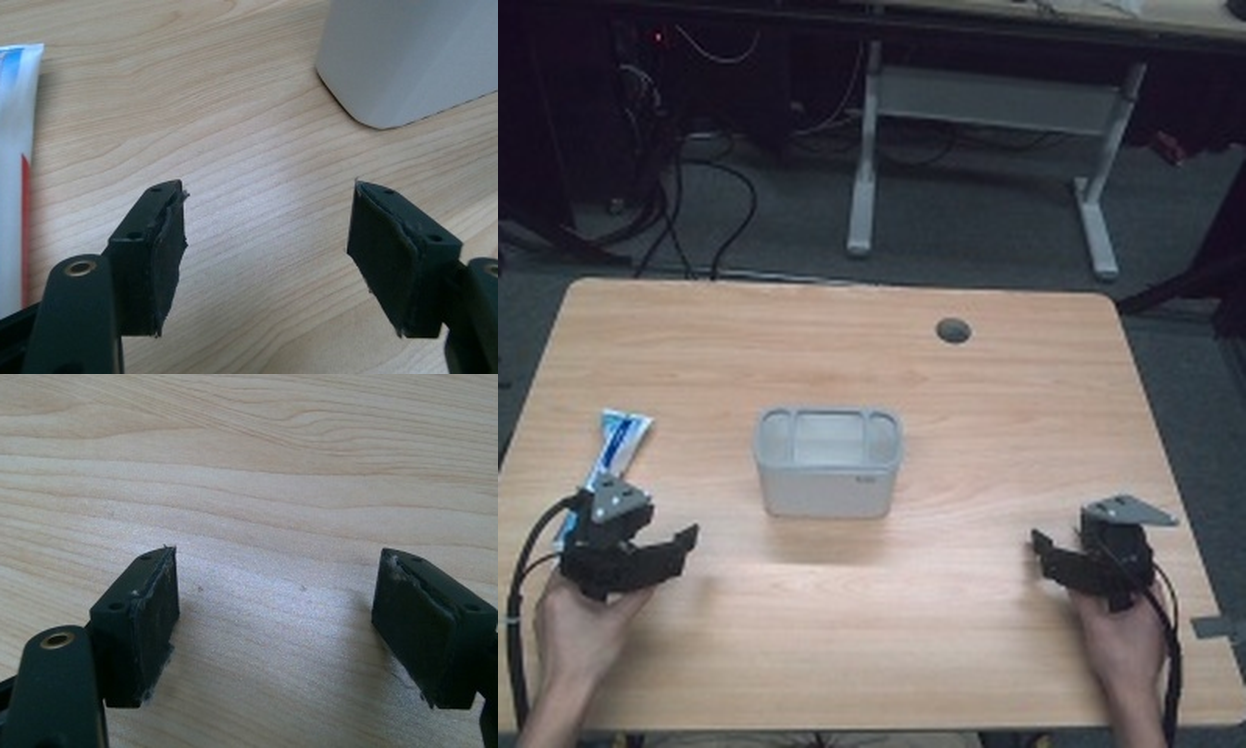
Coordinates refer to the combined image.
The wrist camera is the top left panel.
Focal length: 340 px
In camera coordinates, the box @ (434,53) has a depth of 0.15 m.
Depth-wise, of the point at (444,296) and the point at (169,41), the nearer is the point at (444,296).
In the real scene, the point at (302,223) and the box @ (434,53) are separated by 0.09 m, point to point.
